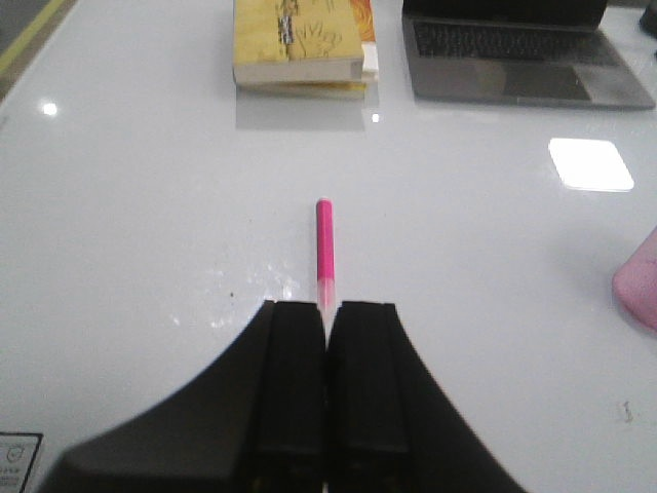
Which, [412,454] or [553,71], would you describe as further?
[553,71]

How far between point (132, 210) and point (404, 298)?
26.6 cm

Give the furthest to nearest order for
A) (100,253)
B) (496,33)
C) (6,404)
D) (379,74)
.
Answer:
(496,33) > (379,74) > (100,253) > (6,404)

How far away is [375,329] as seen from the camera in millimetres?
106

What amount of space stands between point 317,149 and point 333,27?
155mm

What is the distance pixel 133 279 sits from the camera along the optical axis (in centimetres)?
42.6

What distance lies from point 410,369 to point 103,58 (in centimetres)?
67.0

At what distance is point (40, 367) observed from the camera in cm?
36.9

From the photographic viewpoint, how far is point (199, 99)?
1.957 ft

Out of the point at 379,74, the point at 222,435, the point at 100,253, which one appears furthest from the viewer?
the point at 379,74

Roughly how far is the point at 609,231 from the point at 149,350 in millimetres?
432

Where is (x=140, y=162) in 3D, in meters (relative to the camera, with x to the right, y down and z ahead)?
(-0.195, -0.063, 0.521)

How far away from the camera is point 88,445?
65mm

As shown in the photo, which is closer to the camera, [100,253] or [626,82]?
[100,253]

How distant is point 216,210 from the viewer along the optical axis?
48.2 cm

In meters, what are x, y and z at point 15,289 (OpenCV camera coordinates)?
(-0.255, 0.053, 0.413)

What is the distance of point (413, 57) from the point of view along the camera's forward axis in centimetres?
66.6

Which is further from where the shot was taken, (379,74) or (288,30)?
(379,74)

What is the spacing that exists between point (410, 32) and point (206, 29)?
283mm

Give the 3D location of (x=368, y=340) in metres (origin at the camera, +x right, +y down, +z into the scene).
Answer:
(0.008, 0.023, 0.101)

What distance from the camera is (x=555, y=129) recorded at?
0.59 metres

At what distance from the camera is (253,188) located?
505mm
